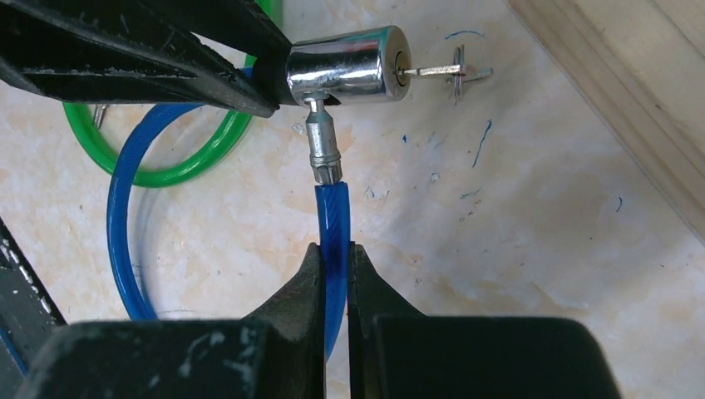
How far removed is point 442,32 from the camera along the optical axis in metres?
0.181

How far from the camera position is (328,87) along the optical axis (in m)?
0.125

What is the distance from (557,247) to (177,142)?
23.8 centimetres

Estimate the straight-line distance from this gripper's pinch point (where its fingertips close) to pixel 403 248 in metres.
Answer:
0.057

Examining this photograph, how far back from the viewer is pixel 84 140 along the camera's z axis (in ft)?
0.857

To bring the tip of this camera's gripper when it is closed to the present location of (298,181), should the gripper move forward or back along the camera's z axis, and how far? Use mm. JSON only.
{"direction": "forward", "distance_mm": 66}

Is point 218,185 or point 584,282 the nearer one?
point 584,282

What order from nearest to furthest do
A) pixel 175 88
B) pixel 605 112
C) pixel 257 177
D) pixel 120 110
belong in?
1. pixel 175 88
2. pixel 605 112
3. pixel 257 177
4. pixel 120 110

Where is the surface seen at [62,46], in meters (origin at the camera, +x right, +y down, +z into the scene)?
(-0.086, -0.046, 0.106)

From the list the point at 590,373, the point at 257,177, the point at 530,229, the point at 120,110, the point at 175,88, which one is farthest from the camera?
the point at 120,110

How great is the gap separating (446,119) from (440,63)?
0.028m

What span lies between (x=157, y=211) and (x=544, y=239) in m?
0.246

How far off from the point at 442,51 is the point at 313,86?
8.9 cm

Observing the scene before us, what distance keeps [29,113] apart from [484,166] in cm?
35.8

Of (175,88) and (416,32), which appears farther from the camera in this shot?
(416,32)

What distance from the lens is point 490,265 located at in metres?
0.182

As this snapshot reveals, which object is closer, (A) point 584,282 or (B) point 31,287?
(A) point 584,282

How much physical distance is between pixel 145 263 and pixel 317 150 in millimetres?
208

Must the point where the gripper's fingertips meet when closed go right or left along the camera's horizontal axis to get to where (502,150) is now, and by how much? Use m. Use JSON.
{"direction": "right", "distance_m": 0.078}

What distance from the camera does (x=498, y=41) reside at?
0.567 ft

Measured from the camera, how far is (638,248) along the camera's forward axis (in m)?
0.160

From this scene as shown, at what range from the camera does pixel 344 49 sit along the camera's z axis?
0.391ft

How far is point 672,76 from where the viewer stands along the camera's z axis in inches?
4.34

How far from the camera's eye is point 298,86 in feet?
0.425

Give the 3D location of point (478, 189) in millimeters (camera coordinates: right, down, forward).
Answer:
(63, -6, 181)

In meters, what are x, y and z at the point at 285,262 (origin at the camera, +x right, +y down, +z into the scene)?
(-0.041, 0.037, 0.222)

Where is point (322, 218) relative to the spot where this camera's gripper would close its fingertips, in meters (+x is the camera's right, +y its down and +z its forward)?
(-0.007, -0.014, -0.016)
